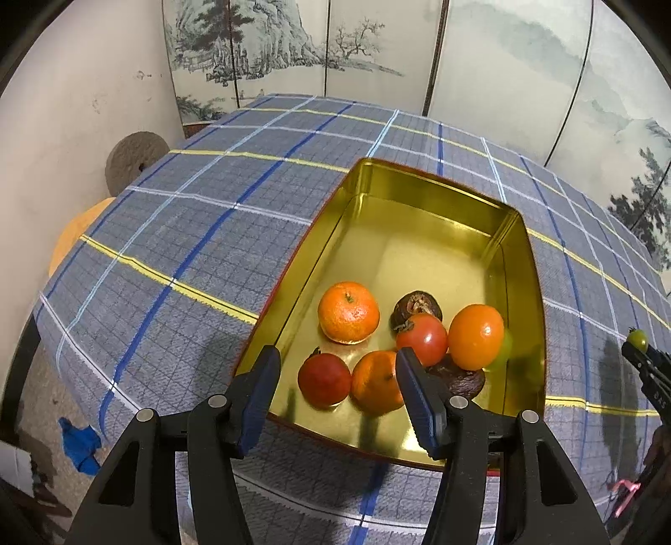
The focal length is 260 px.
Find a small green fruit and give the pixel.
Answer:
(638, 338)

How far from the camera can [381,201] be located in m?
0.264

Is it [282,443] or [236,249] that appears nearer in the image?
[282,443]

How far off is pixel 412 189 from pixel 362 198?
0.053 meters

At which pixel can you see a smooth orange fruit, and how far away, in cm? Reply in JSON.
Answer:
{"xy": [476, 338], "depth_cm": 12.3}

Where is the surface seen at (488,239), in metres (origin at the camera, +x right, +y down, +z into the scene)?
(0.168, -0.049, 0.246)

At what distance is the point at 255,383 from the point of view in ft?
0.276

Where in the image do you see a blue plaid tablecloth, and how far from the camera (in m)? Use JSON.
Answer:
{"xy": [189, 235], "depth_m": 0.229}

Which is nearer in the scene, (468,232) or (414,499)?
(414,499)

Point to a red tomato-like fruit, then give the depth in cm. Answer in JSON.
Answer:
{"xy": [424, 338], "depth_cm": 14.1}

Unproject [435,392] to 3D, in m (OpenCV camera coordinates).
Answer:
(0.035, 0.038, 0.081)

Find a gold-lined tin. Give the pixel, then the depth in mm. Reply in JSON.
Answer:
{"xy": [424, 197], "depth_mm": 246}

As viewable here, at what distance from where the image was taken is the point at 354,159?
32.3 cm

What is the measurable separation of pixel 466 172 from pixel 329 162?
0.693 feet

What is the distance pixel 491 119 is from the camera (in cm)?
62.9

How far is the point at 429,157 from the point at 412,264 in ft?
0.776

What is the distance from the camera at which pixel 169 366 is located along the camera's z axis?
155 mm

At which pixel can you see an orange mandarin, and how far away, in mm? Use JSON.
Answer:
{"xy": [375, 380], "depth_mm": 134}

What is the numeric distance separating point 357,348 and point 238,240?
147 millimetres

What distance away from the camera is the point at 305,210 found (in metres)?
0.254

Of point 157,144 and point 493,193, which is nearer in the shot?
point 493,193

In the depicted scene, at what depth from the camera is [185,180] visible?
289 millimetres

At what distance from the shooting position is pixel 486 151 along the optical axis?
15.92 inches
